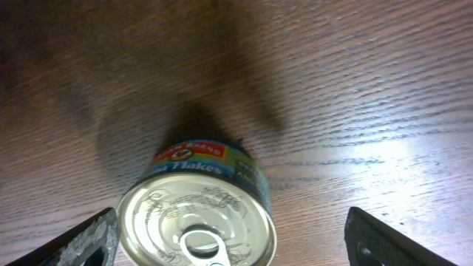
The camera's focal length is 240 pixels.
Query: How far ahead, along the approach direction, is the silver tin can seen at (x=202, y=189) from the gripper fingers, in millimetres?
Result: ~9 millimetres
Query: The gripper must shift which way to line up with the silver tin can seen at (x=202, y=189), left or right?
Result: left
